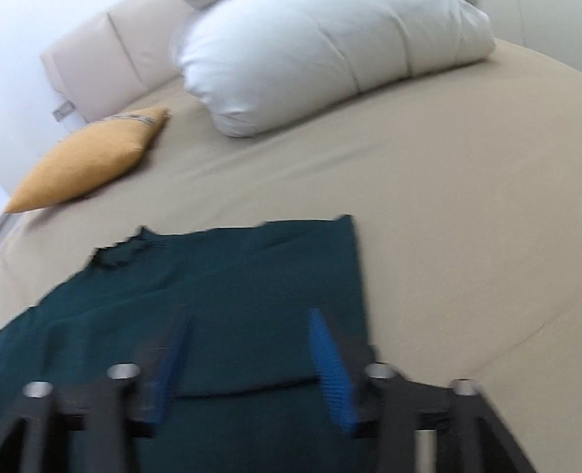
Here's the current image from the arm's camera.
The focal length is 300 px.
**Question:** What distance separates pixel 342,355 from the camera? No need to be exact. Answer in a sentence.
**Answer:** From where the picture was taken, pixel 342,355 is about 9 centimetres away.

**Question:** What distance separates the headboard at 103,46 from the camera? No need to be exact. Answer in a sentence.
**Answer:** From where the picture was taken, the headboard at 103,46 is about 118 centimetres away.

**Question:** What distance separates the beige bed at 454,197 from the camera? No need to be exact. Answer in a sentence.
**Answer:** From where the picture was taken, the beige bed at 454,197 is about 28 centimetres away.

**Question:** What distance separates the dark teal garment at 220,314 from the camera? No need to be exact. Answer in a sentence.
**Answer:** From where the picture was taken, the dark teal garment at 220,314 is about 25 centimetres away.

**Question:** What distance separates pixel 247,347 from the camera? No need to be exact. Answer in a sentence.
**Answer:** From where the picture was taken, pixel 247,347 is about 22 centimetres away.

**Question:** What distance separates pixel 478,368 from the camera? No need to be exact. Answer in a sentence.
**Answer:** From where the picture was taken, pixel 478,368 is about 16 centimetres away.

